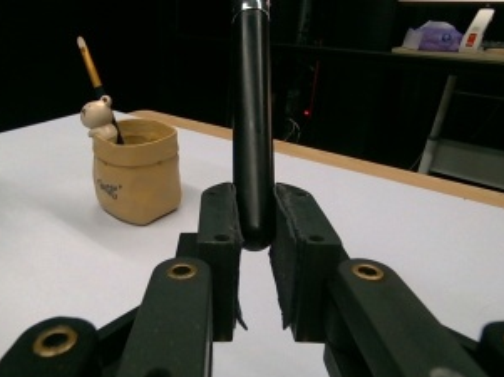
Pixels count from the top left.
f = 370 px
camera range to the tan cup at (134, 170)	0.302m
the tan cup at (134, 170) width across	0.074m
